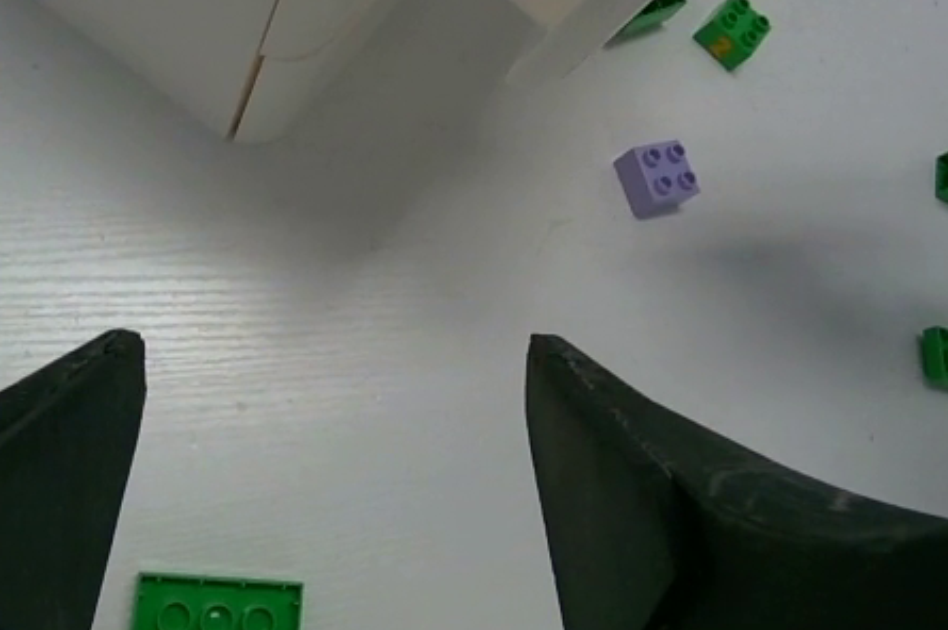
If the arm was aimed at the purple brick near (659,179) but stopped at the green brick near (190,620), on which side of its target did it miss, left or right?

left

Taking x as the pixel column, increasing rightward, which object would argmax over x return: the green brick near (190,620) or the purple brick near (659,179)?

the purple brick

